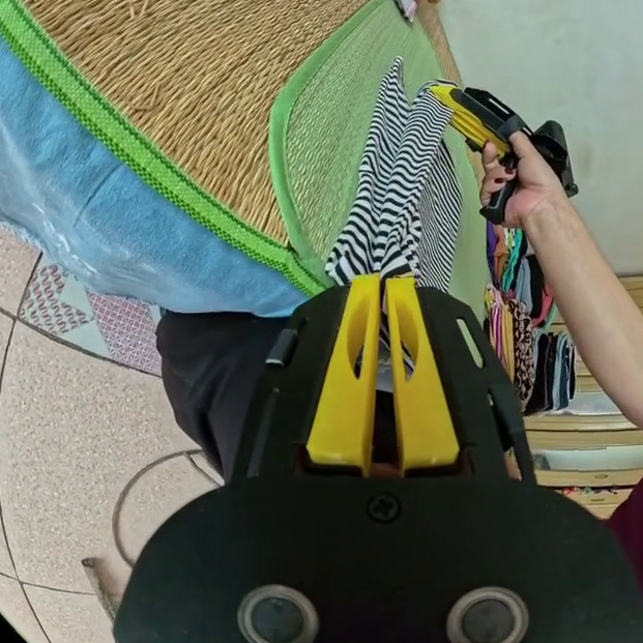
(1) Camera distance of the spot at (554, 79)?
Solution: 77 cm
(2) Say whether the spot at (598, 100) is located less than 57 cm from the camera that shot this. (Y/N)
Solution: N
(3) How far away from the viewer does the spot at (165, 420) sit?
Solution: 93 cm
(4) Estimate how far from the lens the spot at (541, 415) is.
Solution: 213 cm
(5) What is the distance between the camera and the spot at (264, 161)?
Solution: 23 cm
